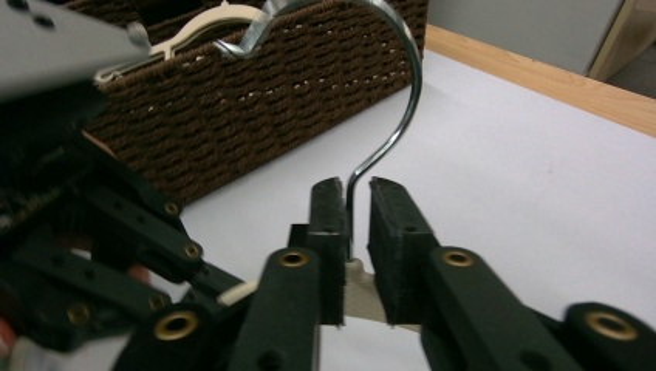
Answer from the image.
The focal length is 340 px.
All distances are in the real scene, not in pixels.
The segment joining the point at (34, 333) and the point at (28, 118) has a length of 0.07 m.
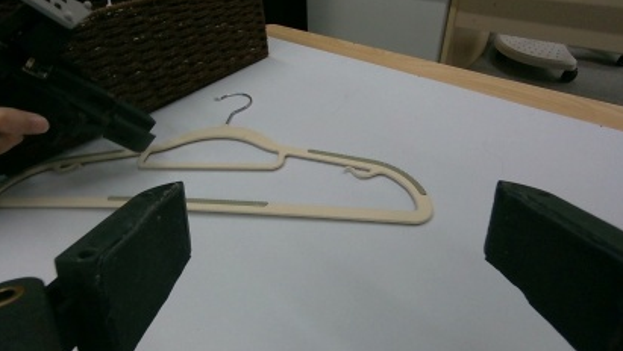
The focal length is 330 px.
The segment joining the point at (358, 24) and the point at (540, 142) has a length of 1.39 m.
